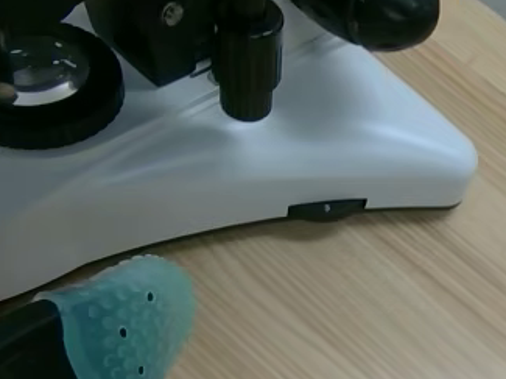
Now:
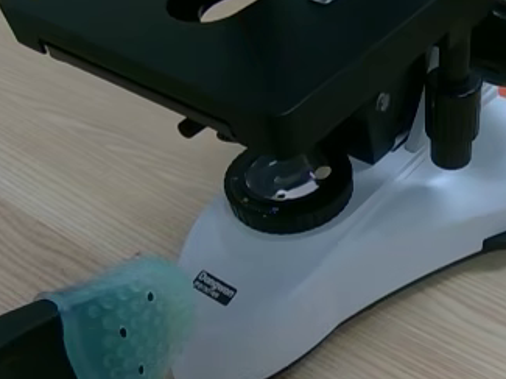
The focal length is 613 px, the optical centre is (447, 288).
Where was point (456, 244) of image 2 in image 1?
[252, 203]
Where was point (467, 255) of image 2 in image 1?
[268, 218]
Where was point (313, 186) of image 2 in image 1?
[64, 93]
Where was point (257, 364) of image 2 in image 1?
out of view
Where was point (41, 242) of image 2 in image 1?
out of view
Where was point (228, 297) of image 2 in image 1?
out of view
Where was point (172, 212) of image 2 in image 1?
out of view
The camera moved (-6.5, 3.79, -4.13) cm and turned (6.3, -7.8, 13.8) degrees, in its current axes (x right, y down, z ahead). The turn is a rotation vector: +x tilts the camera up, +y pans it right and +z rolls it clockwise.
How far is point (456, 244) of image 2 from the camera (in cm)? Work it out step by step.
Match in image 1: (252, 203)
Lens distortion: small
Corrected for the turn = (252, 203) rotated by (-6.3, 7.8, -13.8) degrees = (335, 309)
Parallax in x = 335 − 456 = -121 px
Pixels from centre = 335 − 447 = -112 px
Depth = (focal length × move right − pixels from centre × move ahead) ÷ parallax = (613 × (-6.5) − (-112) × (-4.13)) ÷ (-121) = (-3984.5 − 462.56) ÷ (-121) = -4447.06 ÷ (-121) = 36.8 cm
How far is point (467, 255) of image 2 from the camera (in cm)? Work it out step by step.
Match in image 1: (268, 218)
Lens distortion: small
Corrected for the turn = (268, 218) rotated by (-6.3, 7.8, -13.8) degrees = (352, 320)
Parallax in x = 352 − 467 = -115 px
Pixels from centre = 352 − 447 = -95 px
Depth = (focal length × move right − pixels from centre × move ahead) ÷ parallax = (613 × (-6.5) − (-95) × (-4.13)) ÷ (-115) = (-3984.5 − 392.35) ÷ (-115) = -4376.85 ÷ (-115) = 38.1 cm
